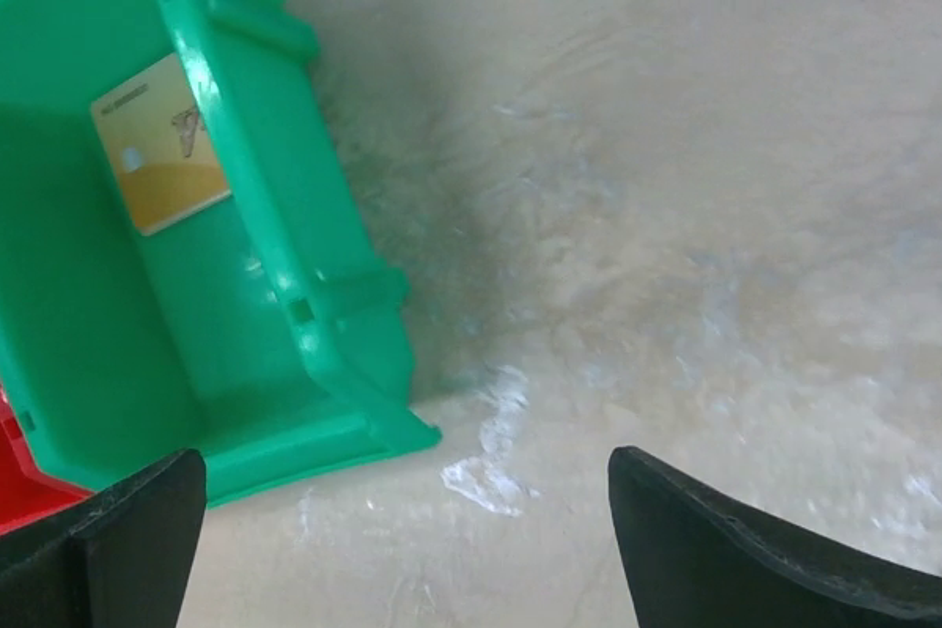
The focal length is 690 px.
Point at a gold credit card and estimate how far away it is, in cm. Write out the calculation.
Pixel: (147, 117)
Edge pixels: (132, 79), (184, 216)
Apparent size = sqrt((184 - 132)^2 + (216 - 79)^2) = 147 px
True size: about 5.5 cm
Distance = focal length * true size / apparent size = 690 * 5.5 / 147 = 25.8 cm
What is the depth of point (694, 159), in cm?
21.1
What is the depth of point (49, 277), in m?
0.24
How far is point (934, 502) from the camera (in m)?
0.21
